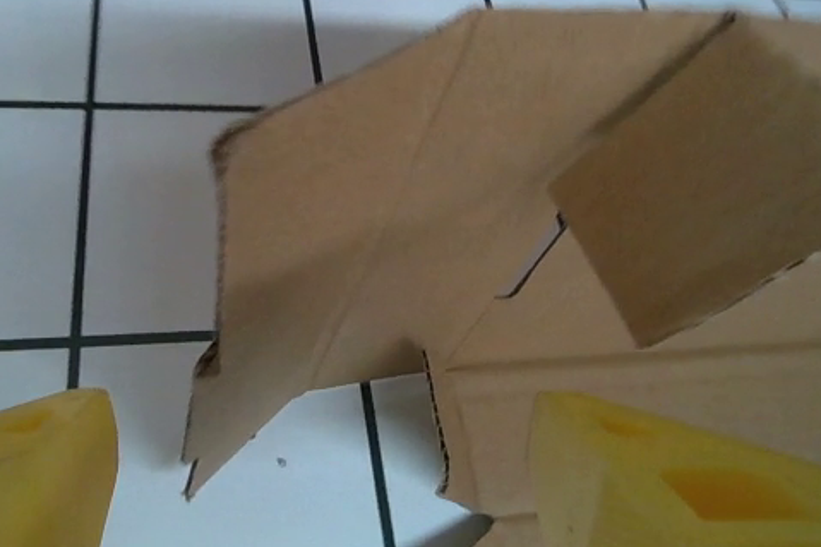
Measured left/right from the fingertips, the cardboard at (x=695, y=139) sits 71 mm right.
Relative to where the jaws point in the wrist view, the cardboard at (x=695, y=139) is 22 mm up.
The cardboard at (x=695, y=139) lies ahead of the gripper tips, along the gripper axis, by 50 mm.
